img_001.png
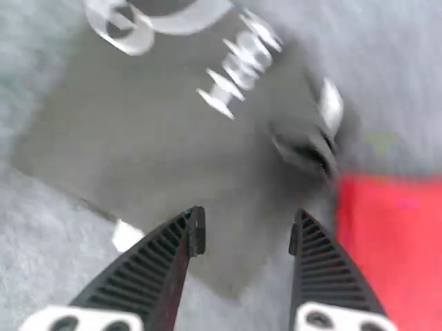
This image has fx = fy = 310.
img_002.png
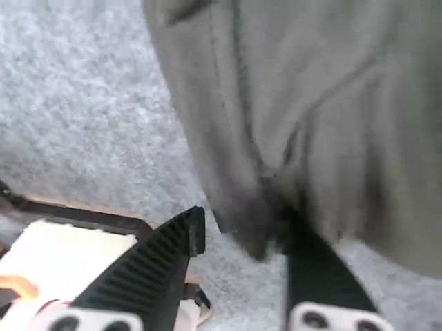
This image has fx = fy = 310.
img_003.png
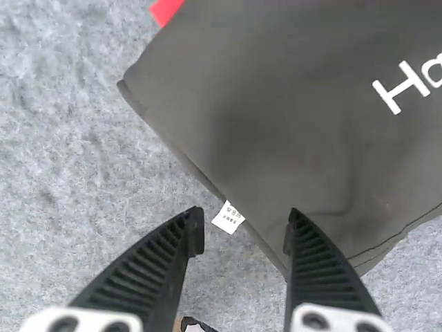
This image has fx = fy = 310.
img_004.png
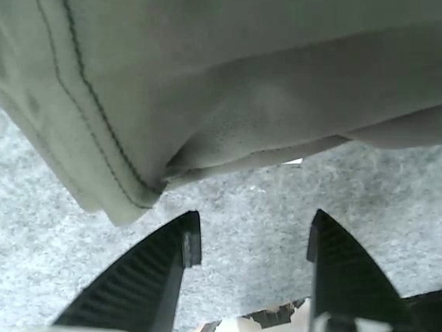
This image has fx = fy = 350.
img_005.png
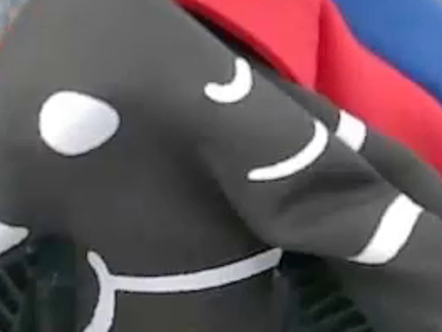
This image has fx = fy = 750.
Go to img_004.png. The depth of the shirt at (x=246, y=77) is 11.4 centimeters.
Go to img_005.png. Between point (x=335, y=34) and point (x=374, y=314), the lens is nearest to point (x=374, y=314).
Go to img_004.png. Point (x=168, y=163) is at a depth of 12.4 centimeters.
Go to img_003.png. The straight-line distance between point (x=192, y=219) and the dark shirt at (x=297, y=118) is 6.8 centimeters.
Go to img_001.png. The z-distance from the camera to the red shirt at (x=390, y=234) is 19.7 centimeters.
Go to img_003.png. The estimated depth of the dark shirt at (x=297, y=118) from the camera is 14.6 centimeters.
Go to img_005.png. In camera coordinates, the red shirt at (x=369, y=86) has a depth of 14.2 centimeters.
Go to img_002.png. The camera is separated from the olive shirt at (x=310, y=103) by 9.2 centimeters.
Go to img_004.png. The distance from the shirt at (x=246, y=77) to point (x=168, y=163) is 4.0 centimeters.
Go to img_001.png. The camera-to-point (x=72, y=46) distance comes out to 19.6 centimeters.
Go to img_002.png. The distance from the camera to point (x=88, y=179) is 13.1 centimeters.
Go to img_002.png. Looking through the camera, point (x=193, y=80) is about 9.7 centimeters away.
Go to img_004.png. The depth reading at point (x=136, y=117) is 10.8 centimeters.
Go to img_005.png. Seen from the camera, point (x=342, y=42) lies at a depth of 14.1 centimeters.
